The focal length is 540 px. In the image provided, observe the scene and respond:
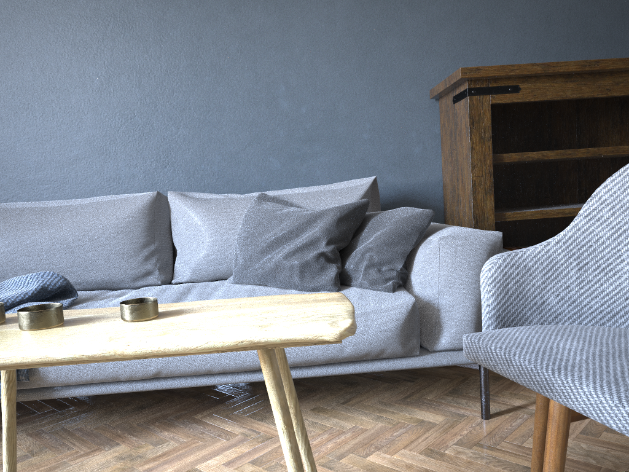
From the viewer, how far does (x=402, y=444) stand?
5.19 ft

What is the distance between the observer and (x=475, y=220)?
213cm

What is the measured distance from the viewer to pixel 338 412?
1845 millimetres

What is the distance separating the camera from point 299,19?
244 centimetres

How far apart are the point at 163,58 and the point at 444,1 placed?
1288mm

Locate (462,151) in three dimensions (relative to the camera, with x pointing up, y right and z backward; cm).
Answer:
(38, 60, -219)

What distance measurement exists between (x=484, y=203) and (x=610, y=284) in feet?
3.12

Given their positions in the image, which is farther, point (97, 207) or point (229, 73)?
point (229, 73)

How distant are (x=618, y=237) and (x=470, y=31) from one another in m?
1.60

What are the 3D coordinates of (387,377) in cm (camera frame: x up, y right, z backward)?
(-52, 29, -215)

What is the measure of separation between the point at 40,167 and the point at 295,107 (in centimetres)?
118

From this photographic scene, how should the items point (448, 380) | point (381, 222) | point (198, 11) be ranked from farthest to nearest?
point (198, 11)
point (448, 380)
point (381, 222)

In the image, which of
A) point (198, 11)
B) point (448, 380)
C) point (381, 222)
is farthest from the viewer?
point (198, 11)

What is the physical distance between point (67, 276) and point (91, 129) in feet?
2.39

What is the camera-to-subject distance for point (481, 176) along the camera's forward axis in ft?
6.93

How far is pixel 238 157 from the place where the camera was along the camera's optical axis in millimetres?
2483

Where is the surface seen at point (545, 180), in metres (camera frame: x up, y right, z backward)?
(0.30, 1.06, -2.51)

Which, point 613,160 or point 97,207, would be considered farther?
point 613,160

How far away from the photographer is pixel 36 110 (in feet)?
7.96

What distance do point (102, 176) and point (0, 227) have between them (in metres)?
0.50

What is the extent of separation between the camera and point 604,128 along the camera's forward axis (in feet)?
8.20

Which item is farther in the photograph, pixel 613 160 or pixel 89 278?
pixel 613 160

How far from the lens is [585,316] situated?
4.06ft
